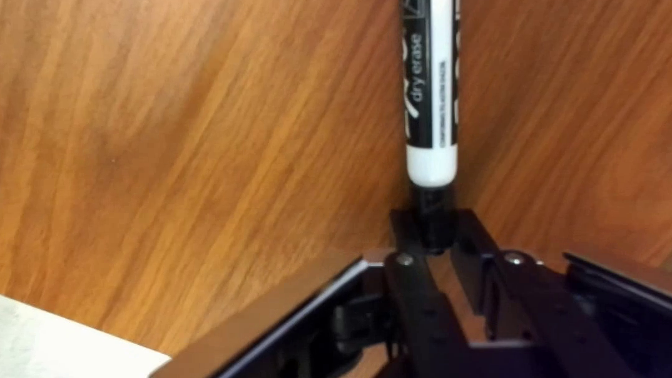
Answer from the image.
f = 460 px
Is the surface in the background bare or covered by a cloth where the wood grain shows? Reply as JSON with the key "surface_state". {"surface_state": "bare"}
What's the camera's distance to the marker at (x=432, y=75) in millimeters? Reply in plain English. Somewhere near 137 mm.
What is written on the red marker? The marker is black and white, not red, and the words "dry erase" can be read on it.
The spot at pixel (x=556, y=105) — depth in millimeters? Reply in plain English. Approximately 158 mm.
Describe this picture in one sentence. A black robotic gripper is at the end of a black and white dry erase marker, above a brown wood-grain surface with something white at the lower left.
